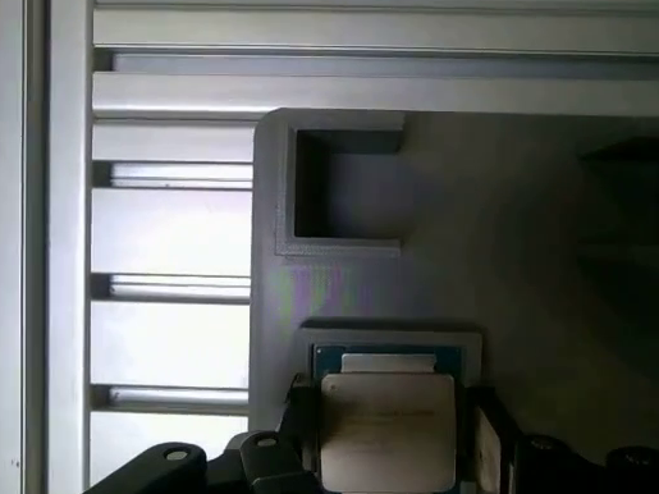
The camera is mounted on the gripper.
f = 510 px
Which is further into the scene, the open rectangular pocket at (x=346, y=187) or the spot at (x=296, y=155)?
open rectangular pocket at (x=346, y=187)

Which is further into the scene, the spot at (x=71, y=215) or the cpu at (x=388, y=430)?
spot at (x=71, y=215)

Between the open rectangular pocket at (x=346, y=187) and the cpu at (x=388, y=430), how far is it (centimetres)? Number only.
7.8

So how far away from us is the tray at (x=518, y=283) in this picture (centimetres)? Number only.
16.4

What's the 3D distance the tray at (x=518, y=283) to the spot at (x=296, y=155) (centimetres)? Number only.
8.6

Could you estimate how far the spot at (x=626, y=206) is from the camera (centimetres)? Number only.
16.2

